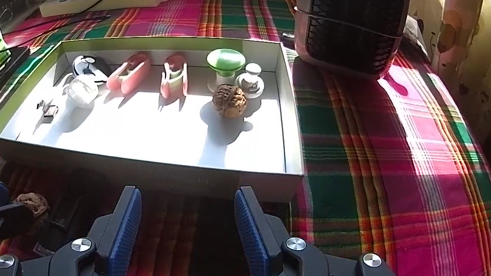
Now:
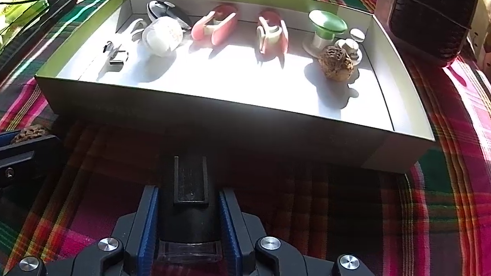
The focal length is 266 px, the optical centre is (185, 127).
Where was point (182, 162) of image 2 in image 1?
[71, 199]
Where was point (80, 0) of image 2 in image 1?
[33, 50]
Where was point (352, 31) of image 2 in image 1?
[247, 66]
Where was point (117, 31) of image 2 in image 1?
[54, 84]
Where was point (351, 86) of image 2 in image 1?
[247, 119]
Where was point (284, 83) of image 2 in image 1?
[175, 126]
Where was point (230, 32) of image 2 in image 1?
[141, 79]
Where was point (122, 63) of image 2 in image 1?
[52, 116]
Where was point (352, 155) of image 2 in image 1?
[216, 191]
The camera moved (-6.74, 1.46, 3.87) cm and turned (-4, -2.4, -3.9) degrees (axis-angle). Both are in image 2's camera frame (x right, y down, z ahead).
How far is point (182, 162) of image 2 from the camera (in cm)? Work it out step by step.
In image 1: (71, 199)
Lens distortion: too large to triangulate
Estimated depth ≈ 12.1 cm
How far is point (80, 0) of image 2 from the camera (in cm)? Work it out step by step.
In image 1: (33, 50)
Lens distortion: too large to triangulate
Estimated depth ≈ 30.9 cm
